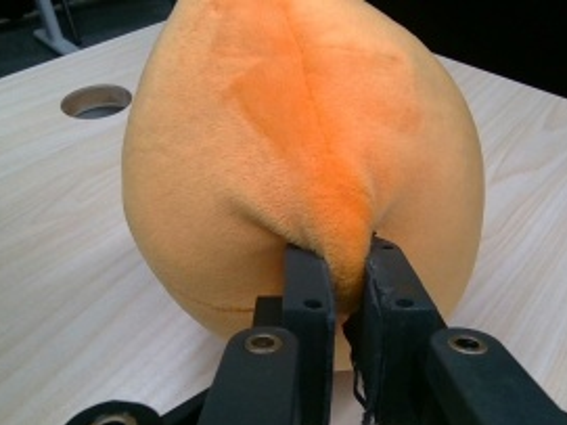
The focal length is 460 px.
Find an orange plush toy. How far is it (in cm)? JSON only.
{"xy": [300, 143], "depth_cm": 9.5}
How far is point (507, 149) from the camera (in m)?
0.310
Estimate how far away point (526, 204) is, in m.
0.270
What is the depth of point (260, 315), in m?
0.088
